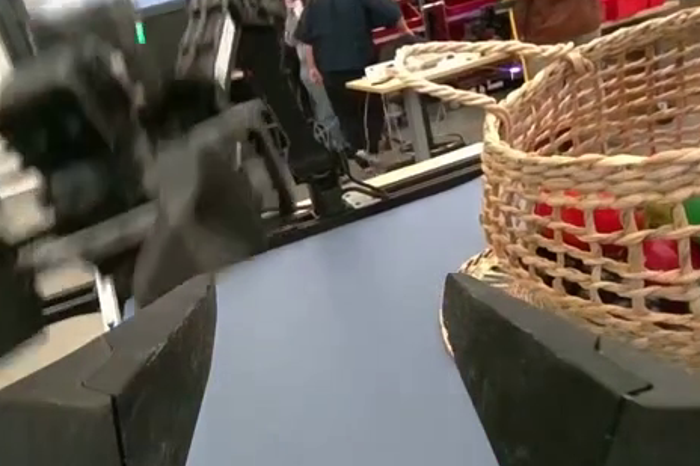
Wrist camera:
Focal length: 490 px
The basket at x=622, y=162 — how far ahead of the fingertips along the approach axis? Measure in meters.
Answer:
I'd say 0.180m.
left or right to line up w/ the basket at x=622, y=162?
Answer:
From what I can see, right.
